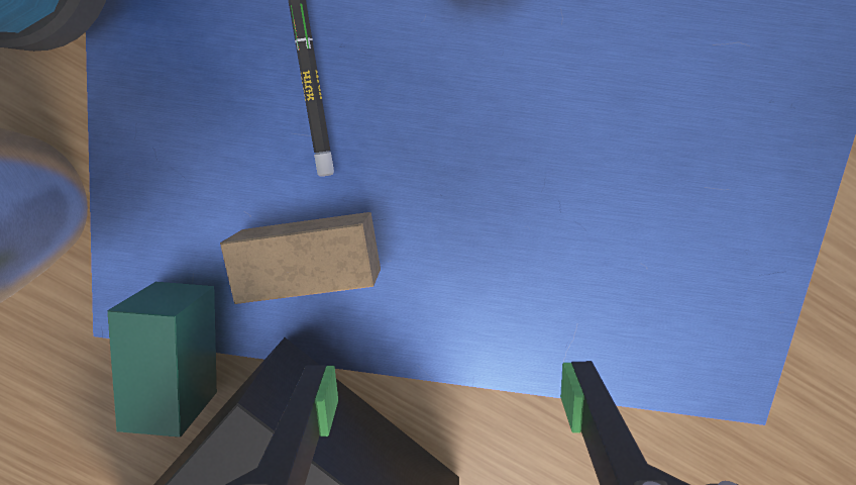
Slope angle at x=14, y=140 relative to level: 79 degrees
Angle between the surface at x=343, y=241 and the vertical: 90 degrees
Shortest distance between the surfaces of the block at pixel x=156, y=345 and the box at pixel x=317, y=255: 2 centimeters
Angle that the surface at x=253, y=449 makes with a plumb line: 90 degrees
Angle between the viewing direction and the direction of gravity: 14 degrees
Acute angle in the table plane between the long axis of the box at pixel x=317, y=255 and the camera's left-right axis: 8 degrees
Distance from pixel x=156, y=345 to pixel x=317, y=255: 9 centimeters
